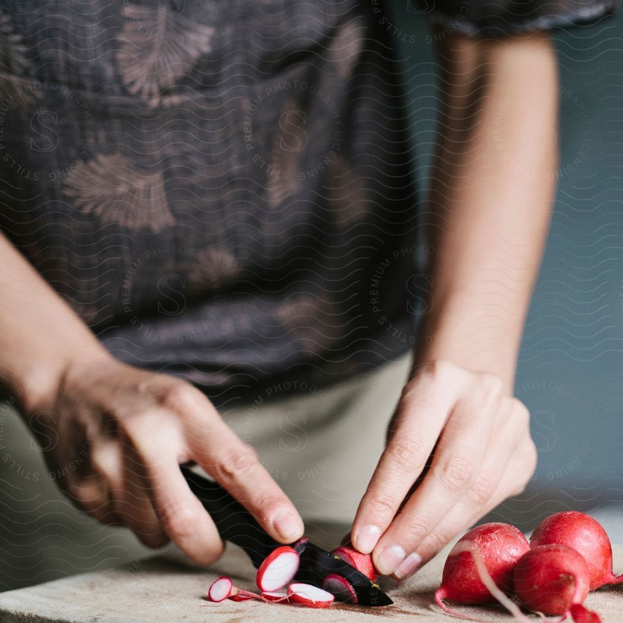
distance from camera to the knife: 23.0 inches.
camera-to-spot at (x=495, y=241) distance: 27.3 inches.
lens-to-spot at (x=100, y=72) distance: 26.1 inches.
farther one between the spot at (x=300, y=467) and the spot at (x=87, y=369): The spot at (x=300, y=467).
